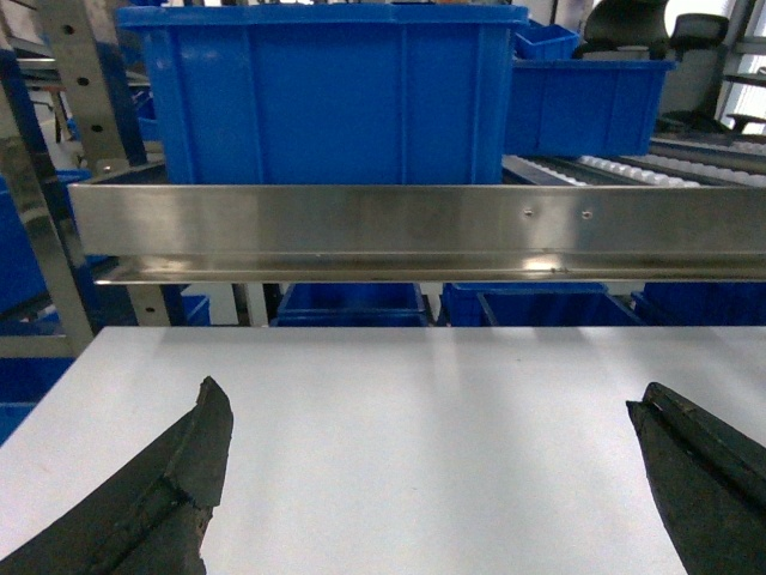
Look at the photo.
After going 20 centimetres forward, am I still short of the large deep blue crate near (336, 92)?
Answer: Yes
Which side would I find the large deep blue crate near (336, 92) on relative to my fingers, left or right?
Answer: Left
